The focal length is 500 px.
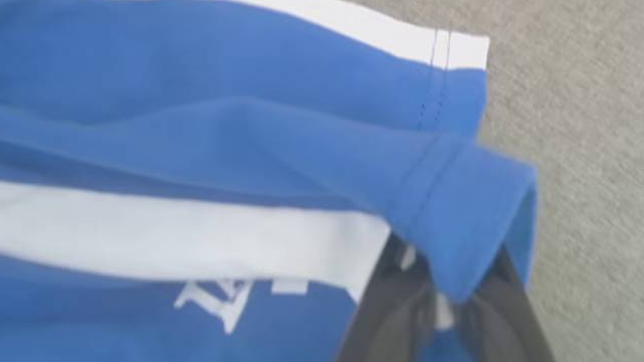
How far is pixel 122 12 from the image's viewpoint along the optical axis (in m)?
0.18

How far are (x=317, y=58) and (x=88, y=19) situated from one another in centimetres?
7.8

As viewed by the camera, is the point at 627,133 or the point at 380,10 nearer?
the point at 627,133

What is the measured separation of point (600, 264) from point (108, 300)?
0.14m

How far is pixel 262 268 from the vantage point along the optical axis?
0.411 ft

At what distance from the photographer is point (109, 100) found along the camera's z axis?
168 millimetres

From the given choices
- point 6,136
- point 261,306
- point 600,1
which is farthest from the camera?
point 600,1

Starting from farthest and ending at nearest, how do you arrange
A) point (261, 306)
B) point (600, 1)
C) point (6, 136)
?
point (600, 1) → point (6, 136) → point (261, 306)

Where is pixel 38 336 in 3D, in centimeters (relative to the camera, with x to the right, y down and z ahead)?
(-6.5, 3.6, 13.2)

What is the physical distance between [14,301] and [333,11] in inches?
4.73

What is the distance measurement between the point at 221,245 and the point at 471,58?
99 mm

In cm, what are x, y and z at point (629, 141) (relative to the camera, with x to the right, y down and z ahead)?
(10.3, -1.3, 15.3)

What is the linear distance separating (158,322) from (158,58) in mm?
82

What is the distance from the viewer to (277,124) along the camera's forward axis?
12.2 centimetres

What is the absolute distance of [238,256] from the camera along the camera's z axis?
127 millimetres

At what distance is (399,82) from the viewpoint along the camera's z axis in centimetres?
15.5

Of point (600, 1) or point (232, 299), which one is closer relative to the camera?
point (232, 299)

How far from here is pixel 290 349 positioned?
12.1cm

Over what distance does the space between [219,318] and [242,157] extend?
0.127 feet

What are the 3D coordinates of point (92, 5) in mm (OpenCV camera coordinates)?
(-74, -58, 179)

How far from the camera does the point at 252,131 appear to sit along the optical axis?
0.12 metres

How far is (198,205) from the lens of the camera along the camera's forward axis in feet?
0.44
